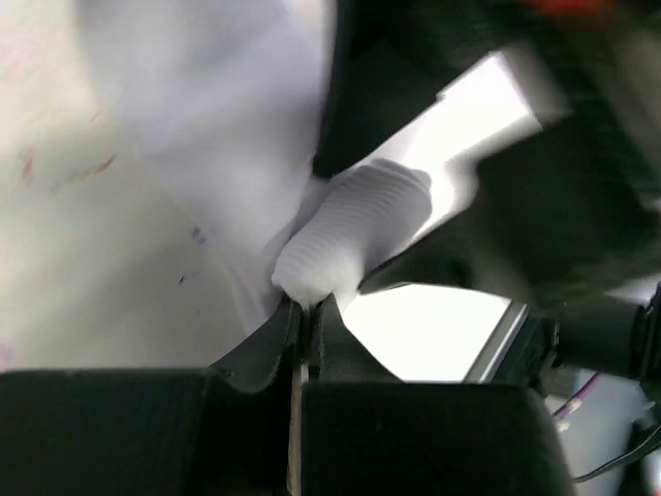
est. distance the spot at pixel [633, 311] to the white sock near [357, 222]: 26.8 cm
the spot at pixel [153, 251] to the spot at pixel [31, 276] dist: 3.3 cm
measured depth of the white sock near [357, 222]: 15.1 cm
point-to-point distance the spot at pixel [136, 130]–the spot at pixel [48, 222]: 3.8 cm
deeper of the spot at pixel [633, 311] and the spot at pixel [180, 125]: the spot at pixel [633, 311]
